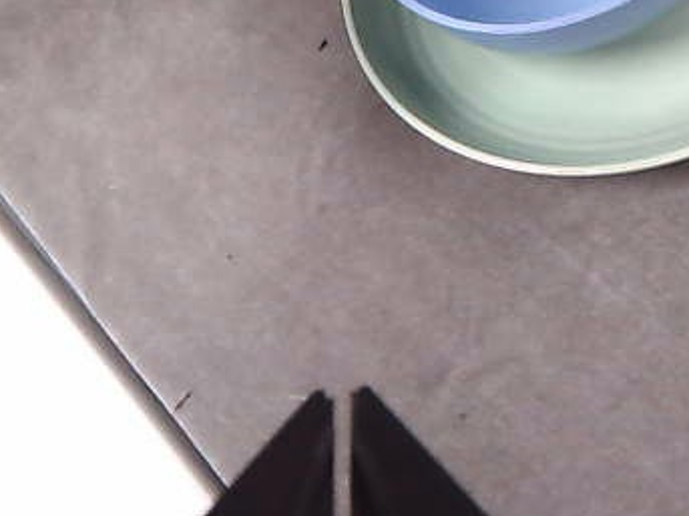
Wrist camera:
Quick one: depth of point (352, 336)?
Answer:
Somewhere near 33 centimetres.
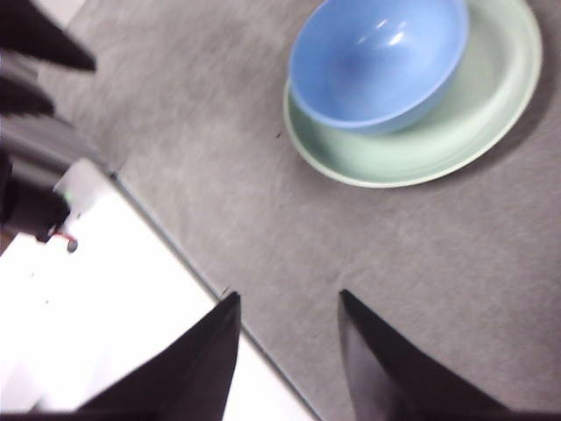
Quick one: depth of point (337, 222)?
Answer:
Somewhere near 33 centimetres.
